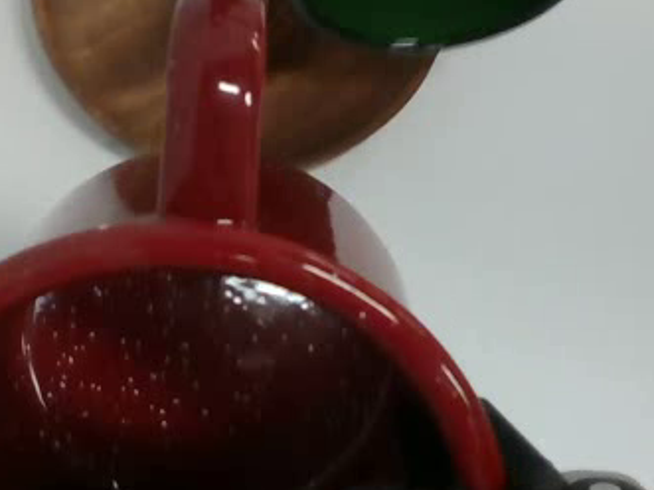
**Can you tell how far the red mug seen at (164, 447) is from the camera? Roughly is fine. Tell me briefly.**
The red mug seen at (164, 447) sits about 9 inches away.

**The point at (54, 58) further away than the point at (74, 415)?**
Yes

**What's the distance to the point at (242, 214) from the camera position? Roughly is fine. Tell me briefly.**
It's roughly 6 inches from the lens.

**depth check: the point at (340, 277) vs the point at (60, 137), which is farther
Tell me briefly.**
My answer is the point at (60, 137).

